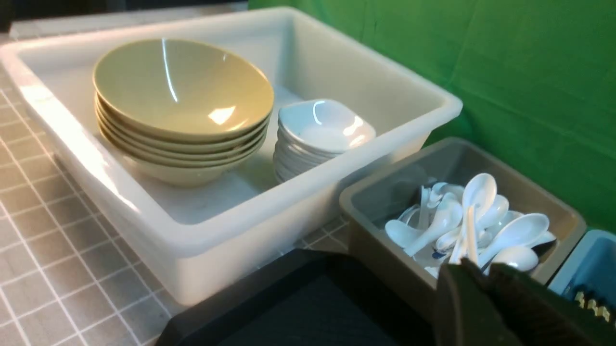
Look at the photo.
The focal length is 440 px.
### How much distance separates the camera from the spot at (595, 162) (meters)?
0.582 m

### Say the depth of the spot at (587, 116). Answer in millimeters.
568 mm

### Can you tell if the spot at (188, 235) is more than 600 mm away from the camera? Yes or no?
No

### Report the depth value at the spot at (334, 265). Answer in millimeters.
552 mm

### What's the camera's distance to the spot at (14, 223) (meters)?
0.519 m

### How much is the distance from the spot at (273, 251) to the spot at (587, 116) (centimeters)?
44.0 cm

